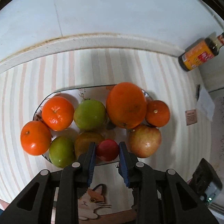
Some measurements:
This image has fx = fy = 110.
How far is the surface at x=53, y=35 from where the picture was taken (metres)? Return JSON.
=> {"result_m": 0.174}
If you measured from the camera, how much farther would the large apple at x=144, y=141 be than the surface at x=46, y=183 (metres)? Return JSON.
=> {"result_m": 0.119}
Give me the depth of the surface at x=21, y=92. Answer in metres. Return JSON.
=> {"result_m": 0.197}
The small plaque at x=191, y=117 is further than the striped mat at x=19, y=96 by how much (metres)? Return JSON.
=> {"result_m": 0.096}
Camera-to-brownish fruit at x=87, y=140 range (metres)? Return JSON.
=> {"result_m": 0.156}
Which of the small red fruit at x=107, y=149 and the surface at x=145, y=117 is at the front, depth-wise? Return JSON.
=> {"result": "small red fruit at x=107, y=149"}
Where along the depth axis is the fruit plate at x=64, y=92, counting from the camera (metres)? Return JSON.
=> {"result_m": 0.197}
